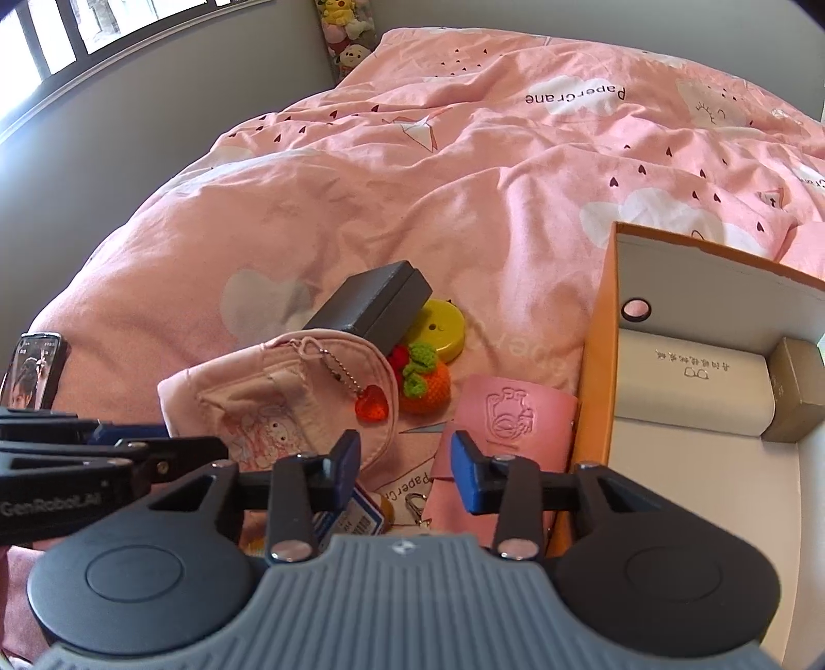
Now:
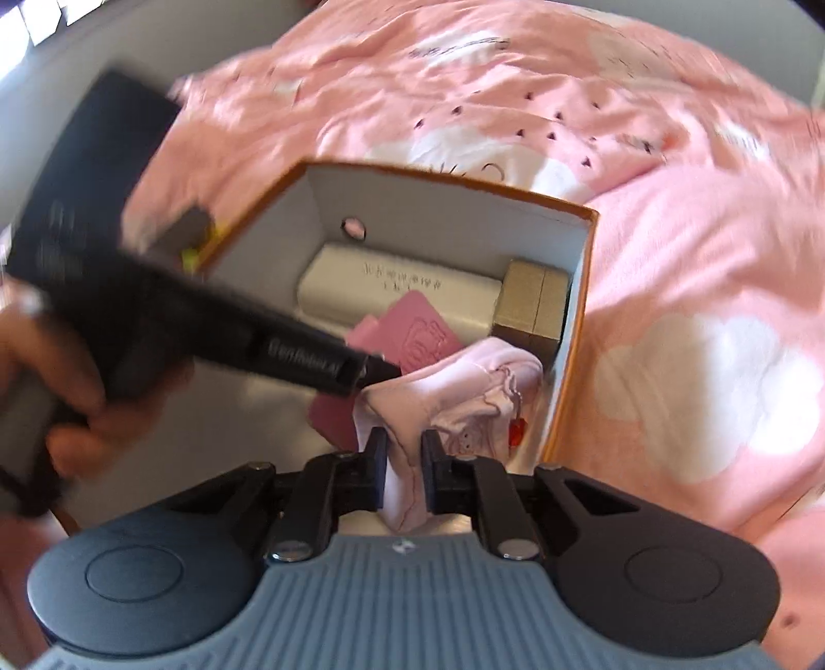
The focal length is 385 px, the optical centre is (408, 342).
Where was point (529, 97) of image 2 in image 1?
[669, 152]
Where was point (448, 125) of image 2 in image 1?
[644, 186]
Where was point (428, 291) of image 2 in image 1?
[722, 375]
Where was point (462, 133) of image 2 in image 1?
[659, 196]
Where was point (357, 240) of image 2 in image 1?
[634, 322]
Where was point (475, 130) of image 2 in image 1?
[667, 193]
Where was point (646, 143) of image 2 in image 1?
[771, 199]
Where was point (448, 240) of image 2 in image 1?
[737, 322]
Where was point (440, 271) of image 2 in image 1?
[720, 352]
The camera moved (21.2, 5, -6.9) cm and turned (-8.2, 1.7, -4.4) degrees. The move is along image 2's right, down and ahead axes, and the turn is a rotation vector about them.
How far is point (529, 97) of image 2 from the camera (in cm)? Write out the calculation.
Same point in image 1: (669, 152)
Lens distortion: too large to triangulate
Estimated depth ~ 44.3 cm
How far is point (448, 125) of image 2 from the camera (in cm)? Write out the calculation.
Same point in image 1: (644, 186)
Lens distortion: too large to triangulate
Estimated depth ~ 38.2 cm
